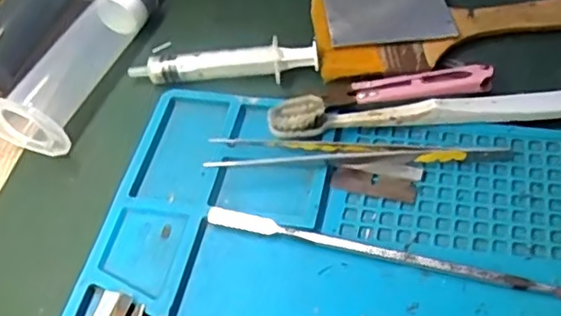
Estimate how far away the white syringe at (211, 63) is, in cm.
30.5
